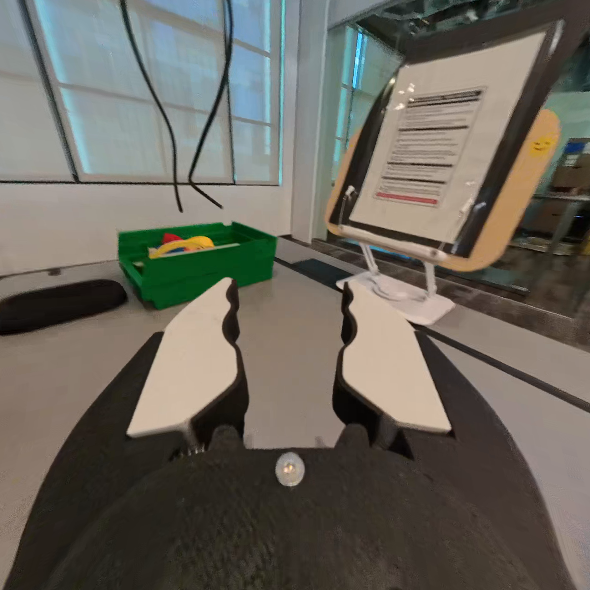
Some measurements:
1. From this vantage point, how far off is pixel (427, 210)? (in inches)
16.8 in, roughly.
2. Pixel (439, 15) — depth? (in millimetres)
The camera is 3036 mm from pixel (439, 15).
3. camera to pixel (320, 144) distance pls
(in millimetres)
It's 3408 mm away.
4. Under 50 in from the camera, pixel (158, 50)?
no
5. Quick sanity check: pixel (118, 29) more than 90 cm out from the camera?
yes
